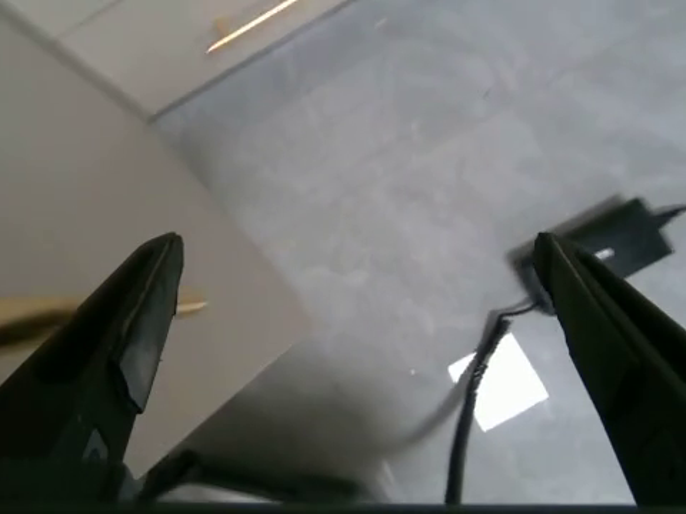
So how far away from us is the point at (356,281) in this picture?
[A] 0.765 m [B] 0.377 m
A
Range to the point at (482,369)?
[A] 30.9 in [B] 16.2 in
A
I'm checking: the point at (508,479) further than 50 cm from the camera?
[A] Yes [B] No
A
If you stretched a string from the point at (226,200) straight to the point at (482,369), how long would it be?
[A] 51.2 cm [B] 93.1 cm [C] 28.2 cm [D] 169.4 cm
A
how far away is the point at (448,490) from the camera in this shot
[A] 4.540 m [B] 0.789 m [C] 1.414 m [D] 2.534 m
B
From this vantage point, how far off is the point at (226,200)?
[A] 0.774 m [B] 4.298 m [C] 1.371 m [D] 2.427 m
A
